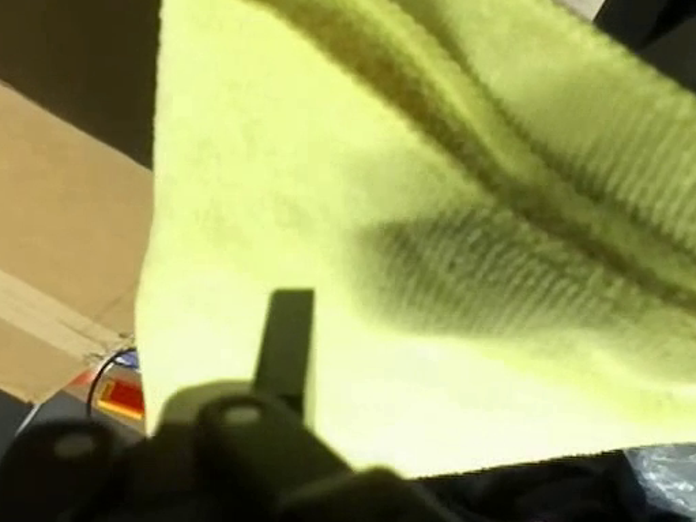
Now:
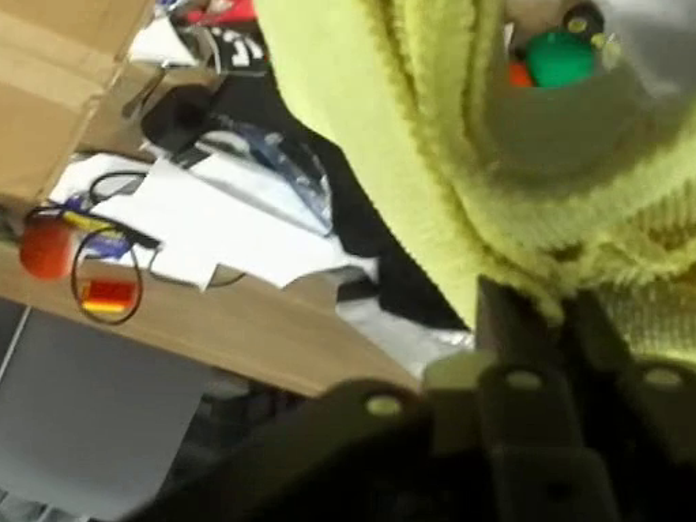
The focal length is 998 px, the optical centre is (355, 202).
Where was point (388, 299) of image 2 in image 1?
hidden
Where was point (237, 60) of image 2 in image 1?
hidden
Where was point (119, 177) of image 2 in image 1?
hidden
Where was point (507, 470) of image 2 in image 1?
on the gripper
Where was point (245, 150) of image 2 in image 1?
hidden
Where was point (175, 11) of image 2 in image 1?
hidden
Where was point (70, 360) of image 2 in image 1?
hidden
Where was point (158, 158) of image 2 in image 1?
hidden
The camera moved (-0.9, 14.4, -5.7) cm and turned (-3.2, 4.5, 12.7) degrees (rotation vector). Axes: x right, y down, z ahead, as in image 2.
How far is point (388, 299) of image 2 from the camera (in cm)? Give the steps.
Same point in image 1: hidden, so can't triangulate
Estimated depth ≈ 116.3 cm
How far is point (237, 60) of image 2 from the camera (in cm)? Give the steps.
Same point in image 1: hidden, so can't triangulate
Estimated depth ≈ 93.9 cm
